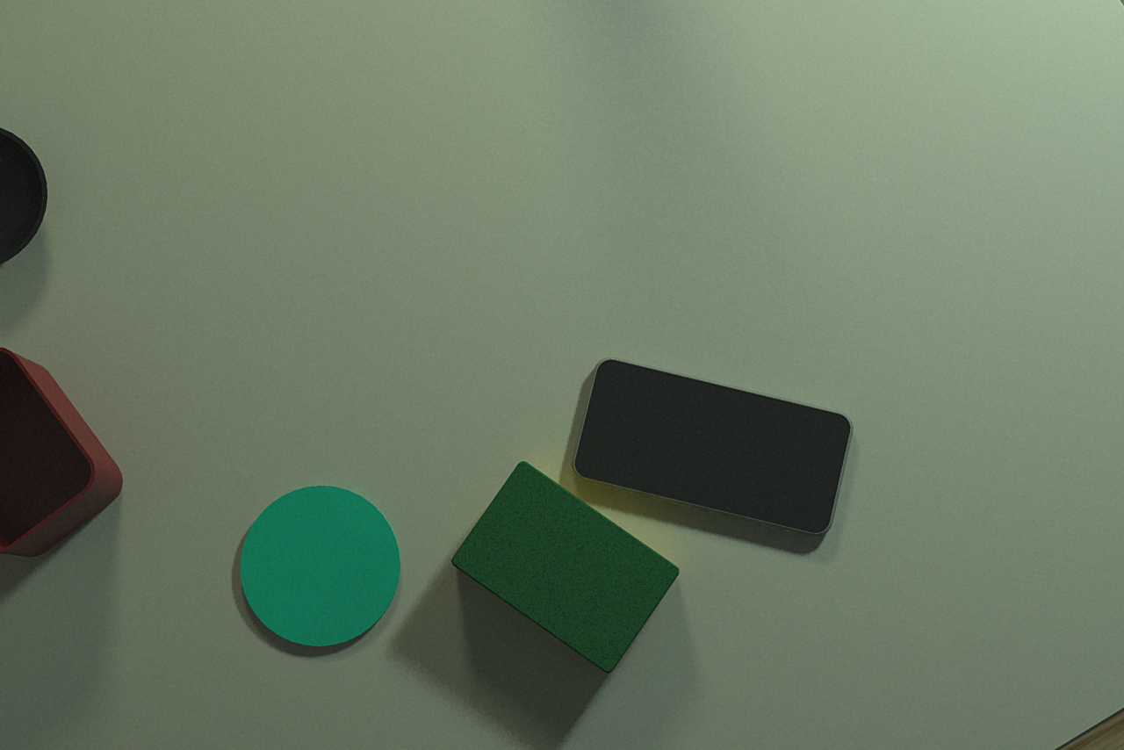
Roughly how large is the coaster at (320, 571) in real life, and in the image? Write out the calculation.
Actual size ≈ 8.9 cm
Opposite edges: (320, 486), (320, 645)
Size in the image = 645 − 486 = 159 px
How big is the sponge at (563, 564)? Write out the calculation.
Actual size ≈ 10.6 cm
Opposite edges: (486, 510), (645, 622)
Size in the image = √((645 − 486)² + (622 − 510)²) = 194 px
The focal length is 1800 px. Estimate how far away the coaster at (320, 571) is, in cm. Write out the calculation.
Depth = focal length × actual size / size in the image = 1800 × 8.9 / 159 = 100.8 cm
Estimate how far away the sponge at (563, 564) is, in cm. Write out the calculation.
Depth = focal length × actual size / size in the image = 1800 × 10.6 / 194 = 98.4 cm
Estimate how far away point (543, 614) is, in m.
0.976
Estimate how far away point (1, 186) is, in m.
1.041
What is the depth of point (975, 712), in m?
0.996
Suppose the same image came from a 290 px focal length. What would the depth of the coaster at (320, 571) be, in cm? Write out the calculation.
Depth = focal length × actual size / size in the image = 290 × 8.9 / 159 = 16.2 cm
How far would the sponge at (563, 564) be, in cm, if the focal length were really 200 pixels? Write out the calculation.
Depth = focal length × actual size / size in the image = 200 × 10.6 / 194 = 10.9 cm
